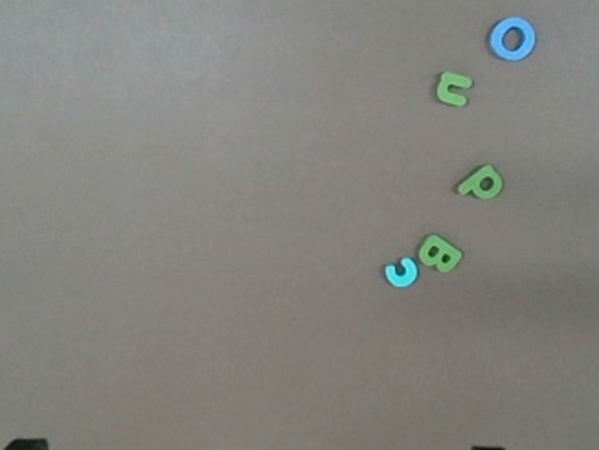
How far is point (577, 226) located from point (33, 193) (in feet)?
1.487

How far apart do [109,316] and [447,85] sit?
0.344 meters

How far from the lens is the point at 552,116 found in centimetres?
56.4

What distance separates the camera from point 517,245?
586mm

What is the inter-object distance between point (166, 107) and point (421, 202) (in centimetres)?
22.3

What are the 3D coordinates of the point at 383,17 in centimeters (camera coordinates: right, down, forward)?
(6.6, -16.4, 55.8)

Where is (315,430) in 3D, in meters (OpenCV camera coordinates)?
(0.014, 0.180, 0.627)

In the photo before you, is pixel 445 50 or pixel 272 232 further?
pixel 272 232

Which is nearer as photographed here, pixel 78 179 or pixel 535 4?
pixel 535 4

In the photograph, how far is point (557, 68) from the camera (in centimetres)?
55.7

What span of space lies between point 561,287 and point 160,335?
34.1 cm

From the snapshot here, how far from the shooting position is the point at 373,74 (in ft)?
1.858

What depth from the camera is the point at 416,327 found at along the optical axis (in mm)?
604

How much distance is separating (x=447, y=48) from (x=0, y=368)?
1.547 feet

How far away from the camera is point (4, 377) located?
0.636 meters

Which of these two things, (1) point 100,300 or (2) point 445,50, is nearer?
(2) point 445,50

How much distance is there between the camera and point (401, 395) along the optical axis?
0.616m

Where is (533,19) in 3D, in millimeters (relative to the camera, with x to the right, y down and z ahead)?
(183, -161, 551)

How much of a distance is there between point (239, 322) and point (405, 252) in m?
0.153

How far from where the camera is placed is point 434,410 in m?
0.617

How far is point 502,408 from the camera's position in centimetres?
61.3
